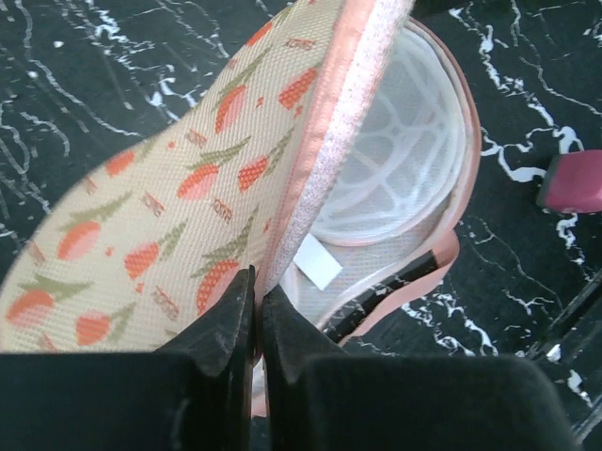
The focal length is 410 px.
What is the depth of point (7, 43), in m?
0.267
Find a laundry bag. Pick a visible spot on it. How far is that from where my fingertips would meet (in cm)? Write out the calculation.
Where the fingertips would meet: at (258, 280), depth: about 14.9 cm
Laundry bag: at (319, 152), depth: about 10.1 cm
Ahead = object depth - fingertip depth = 10.1 - 14.9 = -4.8 cm
Right of the fingertips: about 1.6 cm
Down from the fingertips: about -3.8 cm
Distance = sqrt(ahead^2 + right^2 + down^2) = sqrt((-4.8)^2 + 1.6^2 + (-3.8)^2) = 6.3 cm
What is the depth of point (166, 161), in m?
0.240
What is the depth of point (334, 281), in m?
0.290
